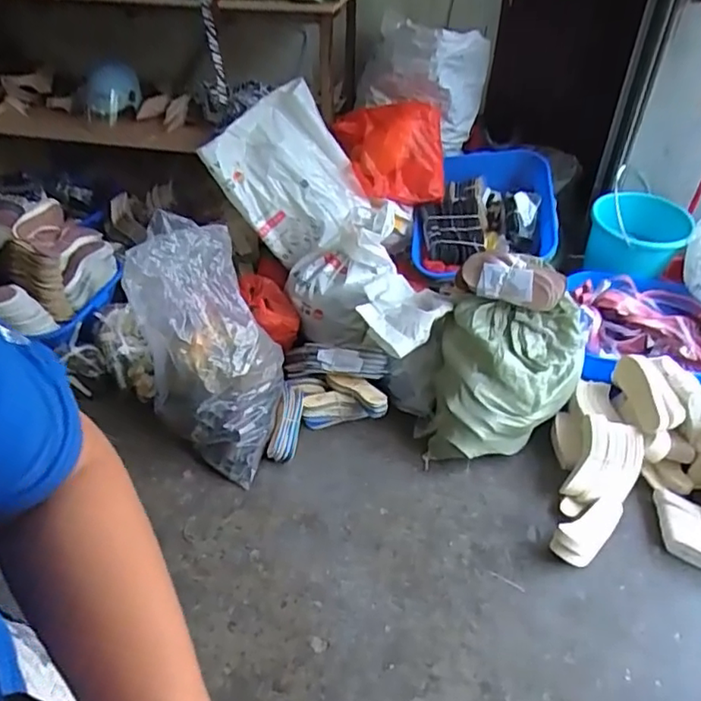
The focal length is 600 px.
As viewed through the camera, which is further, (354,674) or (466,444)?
(466,444)

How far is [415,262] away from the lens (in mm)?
2370

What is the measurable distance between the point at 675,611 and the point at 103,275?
2.026 m

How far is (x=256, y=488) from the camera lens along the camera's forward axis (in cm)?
167.2

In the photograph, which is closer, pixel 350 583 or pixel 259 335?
pixel 350 583

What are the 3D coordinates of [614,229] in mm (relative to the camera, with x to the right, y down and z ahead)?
(983, -450, 2239)

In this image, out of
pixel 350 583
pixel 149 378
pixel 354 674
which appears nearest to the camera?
pixel 354 674

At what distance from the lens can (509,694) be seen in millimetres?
1269

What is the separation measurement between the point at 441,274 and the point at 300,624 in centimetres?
132.4

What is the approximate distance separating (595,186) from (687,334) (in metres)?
0.854

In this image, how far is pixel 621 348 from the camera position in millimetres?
2092

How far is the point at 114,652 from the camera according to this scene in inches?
12.30

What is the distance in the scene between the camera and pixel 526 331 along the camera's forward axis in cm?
170.3

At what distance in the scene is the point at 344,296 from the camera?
76.83 inches

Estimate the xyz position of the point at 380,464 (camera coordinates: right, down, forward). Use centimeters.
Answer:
(8.8, 33.5, 176.5)

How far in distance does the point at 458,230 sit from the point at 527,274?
71.1 cm

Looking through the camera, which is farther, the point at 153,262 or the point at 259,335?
the point at 259,335

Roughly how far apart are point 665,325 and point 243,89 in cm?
180.9

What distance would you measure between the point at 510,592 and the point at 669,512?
0.503 meters

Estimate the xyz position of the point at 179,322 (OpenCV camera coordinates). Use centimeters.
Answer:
(-43.1, -7.2, 151.6)

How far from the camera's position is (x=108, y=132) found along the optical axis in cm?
262.8

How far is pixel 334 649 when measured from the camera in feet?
4.346

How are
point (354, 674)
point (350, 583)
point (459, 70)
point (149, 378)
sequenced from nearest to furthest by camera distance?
point (354, 674), point (350, 583), point (149, 378), point (459, 70)
